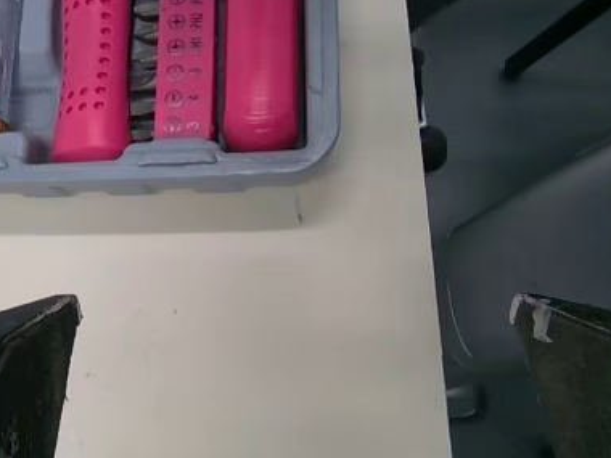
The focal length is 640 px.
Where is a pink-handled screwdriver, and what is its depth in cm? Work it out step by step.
Position in the image: (261, 119)
Edge pixels: (227, 9), (298, 9)
Apparent span = 298 - 227 = 71 px
Real span: about 2.0 cm
Depth = focal length * real span / apparent span = 640 * 2.0 / 71 = 18.0 cm
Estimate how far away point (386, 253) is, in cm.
17.5
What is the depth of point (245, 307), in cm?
17.4
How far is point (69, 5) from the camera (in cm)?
18.3
